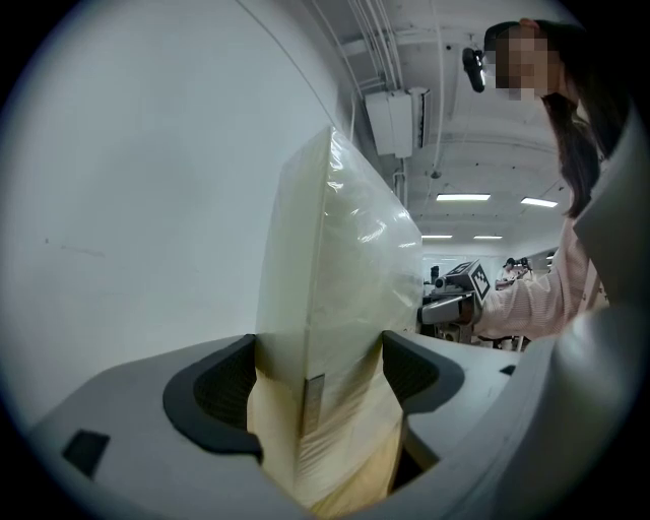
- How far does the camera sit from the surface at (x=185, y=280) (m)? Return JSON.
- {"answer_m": 0.27}
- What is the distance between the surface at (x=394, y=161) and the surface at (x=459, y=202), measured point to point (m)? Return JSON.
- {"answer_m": 2.95}
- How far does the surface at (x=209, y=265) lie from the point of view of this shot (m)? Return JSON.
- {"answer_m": 0.32}
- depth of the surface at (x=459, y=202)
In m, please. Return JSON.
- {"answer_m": 3.74}
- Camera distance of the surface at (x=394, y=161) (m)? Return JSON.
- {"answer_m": 2.79}
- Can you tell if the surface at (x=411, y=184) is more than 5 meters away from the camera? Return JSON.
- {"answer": false}
